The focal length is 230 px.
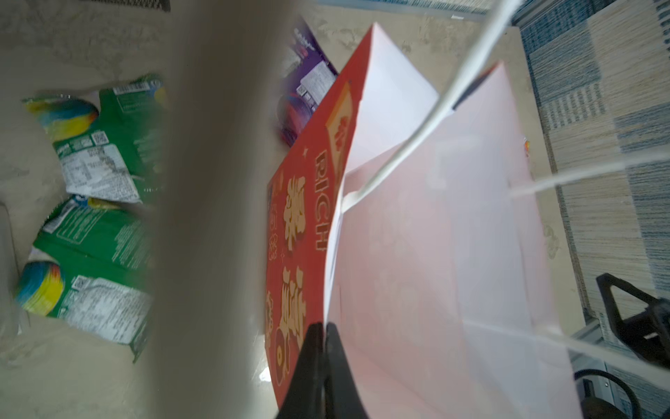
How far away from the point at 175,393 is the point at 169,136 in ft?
0.984

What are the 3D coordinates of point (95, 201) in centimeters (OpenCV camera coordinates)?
(-25.4, 0.0, 26.1)

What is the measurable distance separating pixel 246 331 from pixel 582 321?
768 millimetres

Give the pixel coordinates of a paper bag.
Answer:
(435, 254)

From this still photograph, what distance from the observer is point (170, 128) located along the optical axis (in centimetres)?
30.5

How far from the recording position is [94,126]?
0.849 feet

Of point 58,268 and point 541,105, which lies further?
point 541,105

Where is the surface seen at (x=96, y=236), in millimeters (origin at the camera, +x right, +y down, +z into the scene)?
(-243, 35, 252)

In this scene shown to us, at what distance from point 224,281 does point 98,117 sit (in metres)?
0.230

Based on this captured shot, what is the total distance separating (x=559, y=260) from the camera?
55.5 centimetres

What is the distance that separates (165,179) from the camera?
0.291 meters

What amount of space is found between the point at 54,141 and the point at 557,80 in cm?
95.6

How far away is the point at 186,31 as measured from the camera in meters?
0.336

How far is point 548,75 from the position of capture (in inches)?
23.28

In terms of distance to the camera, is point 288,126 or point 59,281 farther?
point 288,126

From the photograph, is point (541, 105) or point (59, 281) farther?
point (541, 105)

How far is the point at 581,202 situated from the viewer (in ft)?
1.876

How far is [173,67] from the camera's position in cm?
32.6
